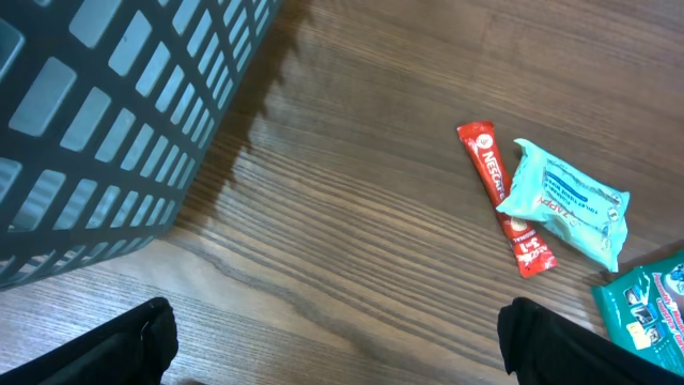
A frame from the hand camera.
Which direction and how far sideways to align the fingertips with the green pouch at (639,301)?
Right by 0.270 m.
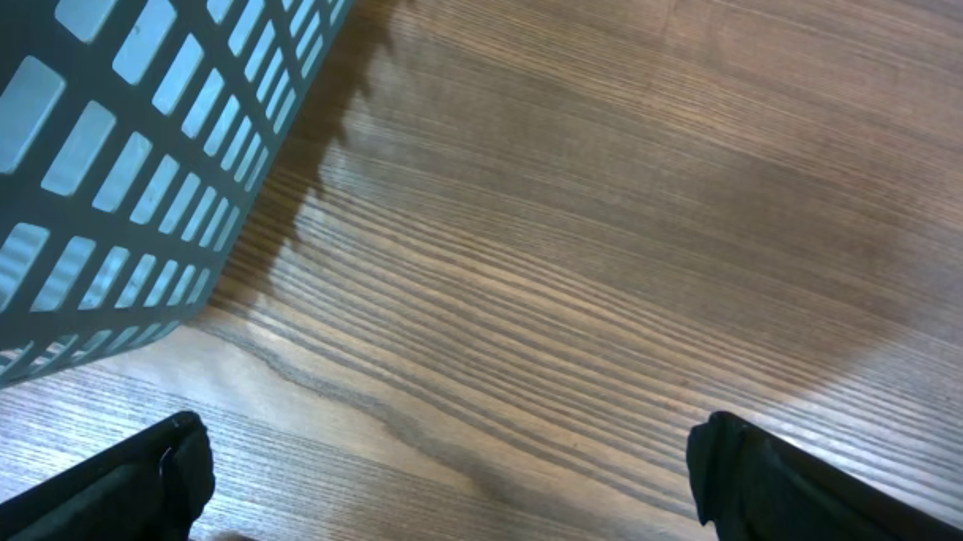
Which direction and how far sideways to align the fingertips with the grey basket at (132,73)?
Left by 0.095 m.
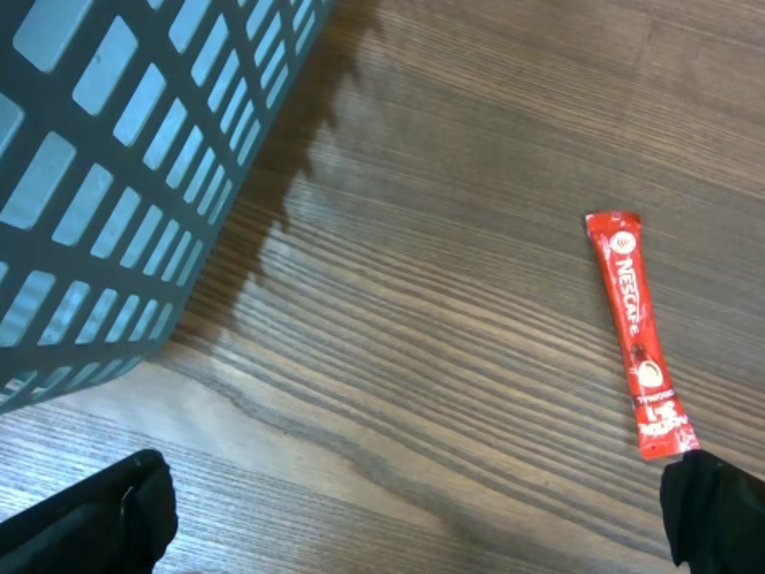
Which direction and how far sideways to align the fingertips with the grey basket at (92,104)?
Left by 0.095 m.
